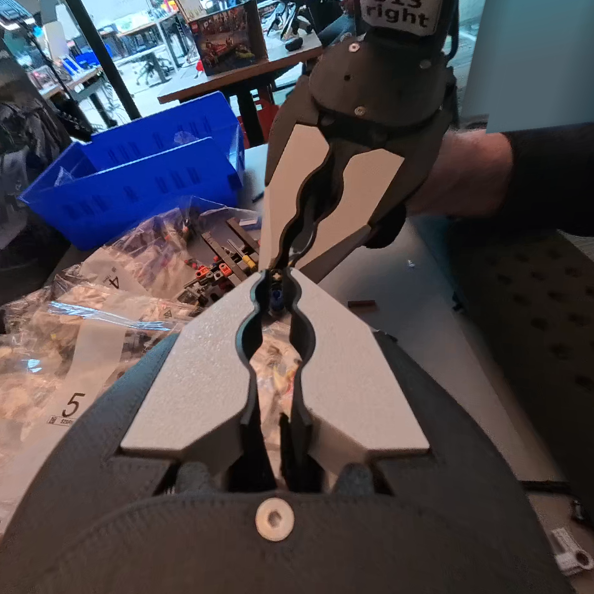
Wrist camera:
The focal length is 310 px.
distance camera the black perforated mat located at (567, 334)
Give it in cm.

about 20.6 centimeters

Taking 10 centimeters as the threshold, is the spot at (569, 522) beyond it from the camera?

yes

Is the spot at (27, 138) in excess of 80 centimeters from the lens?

no

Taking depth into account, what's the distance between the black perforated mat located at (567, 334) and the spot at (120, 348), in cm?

about 33.1 centimeters

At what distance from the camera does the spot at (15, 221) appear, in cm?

about 40.6 centimeters

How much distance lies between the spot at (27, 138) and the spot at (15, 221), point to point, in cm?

about 14.3 centimeters

